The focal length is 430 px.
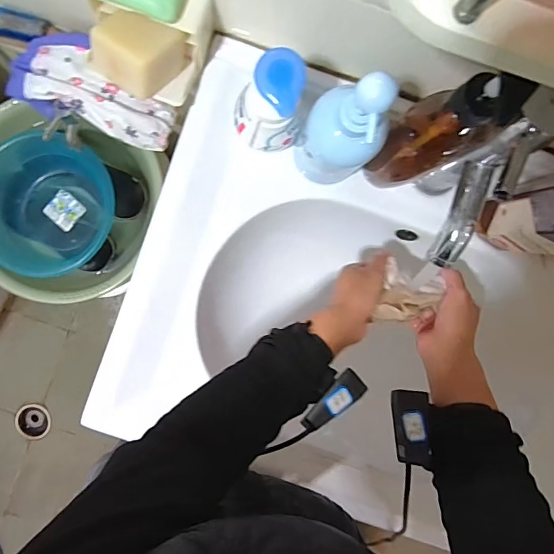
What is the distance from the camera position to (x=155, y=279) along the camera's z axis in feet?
1.641

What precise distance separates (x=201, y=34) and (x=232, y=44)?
0.044 m

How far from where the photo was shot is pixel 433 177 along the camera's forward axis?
20.91 inches

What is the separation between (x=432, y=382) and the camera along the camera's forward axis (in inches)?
18.60

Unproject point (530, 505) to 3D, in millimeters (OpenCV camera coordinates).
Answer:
(210, 192, 382)

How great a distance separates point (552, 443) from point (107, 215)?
2.335ft

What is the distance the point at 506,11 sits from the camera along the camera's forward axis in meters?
0.214

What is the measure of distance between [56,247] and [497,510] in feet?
2.448

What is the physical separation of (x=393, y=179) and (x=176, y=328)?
0.303 meters

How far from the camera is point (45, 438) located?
4.240ft

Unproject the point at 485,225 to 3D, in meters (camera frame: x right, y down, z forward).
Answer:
(0.239, -0.060, 0.534)

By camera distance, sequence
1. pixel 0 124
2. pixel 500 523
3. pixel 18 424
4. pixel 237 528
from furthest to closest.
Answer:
pixel 18 424 → pixel 0 124 → pixel 500 523 → pixel 237 528

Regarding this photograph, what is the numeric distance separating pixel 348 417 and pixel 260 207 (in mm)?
318

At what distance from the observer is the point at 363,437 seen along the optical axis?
1.998 ft

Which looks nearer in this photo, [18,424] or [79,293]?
[79,293]

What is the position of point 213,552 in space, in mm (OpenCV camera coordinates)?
(-33, 141, 214)

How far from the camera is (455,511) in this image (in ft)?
1.325

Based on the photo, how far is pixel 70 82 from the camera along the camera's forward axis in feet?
1.814

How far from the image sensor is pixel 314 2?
19.04 inches

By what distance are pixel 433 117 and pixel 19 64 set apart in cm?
53.3

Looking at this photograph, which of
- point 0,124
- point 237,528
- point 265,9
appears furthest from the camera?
point 0,124

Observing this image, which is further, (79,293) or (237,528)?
(79,293)
